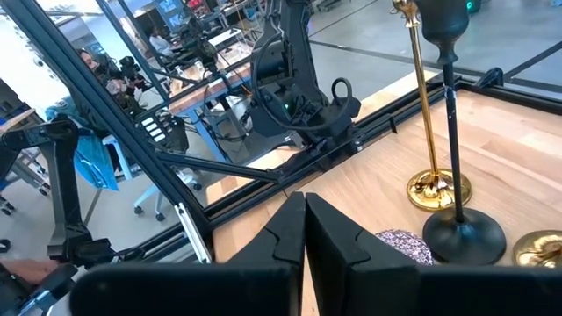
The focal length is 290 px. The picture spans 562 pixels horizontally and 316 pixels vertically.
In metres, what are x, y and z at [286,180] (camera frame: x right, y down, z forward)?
(0.016, 0.057, 0.676)

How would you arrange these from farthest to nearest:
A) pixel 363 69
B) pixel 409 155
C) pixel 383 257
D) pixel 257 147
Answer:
pixel 363 69
pixel 257 147
pixel 409 155
pixel 383 257

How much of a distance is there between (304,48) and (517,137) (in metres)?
0.428

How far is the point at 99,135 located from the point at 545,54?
3.417 metres

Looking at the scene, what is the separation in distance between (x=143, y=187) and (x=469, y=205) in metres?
3.102

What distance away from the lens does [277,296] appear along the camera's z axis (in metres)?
0.035

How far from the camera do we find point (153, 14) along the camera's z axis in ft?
9.701

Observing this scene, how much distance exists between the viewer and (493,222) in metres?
0.267

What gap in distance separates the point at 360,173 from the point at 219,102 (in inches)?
117.56

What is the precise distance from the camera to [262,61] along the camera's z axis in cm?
48.1

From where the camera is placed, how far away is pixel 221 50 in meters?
2.285

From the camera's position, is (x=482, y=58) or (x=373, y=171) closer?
(x=373, y=171)

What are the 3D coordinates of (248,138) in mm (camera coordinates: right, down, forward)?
(-268, -157, 2476)

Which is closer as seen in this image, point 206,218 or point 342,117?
point 342,117

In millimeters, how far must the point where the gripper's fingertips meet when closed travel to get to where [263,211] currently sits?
555

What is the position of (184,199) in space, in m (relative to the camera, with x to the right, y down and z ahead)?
(-0.209, 0.095, 0.625)

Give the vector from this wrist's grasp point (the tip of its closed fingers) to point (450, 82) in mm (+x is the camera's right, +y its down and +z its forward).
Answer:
(108, -69, 86)

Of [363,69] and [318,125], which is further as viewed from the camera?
[363,69]

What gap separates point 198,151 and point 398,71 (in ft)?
6.751

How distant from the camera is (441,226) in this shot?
275mm

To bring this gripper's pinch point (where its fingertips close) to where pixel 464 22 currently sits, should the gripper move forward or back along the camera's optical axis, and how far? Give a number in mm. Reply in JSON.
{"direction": "forward", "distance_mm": 62}

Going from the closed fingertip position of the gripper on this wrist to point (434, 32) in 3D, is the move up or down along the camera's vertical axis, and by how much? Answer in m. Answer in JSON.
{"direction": "up", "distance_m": 0.094}

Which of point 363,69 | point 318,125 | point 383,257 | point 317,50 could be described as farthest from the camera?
point 317,50

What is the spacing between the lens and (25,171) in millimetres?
3952

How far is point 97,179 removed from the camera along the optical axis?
2.120 meters

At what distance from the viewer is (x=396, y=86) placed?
0.841 m

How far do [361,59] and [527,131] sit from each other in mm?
3127
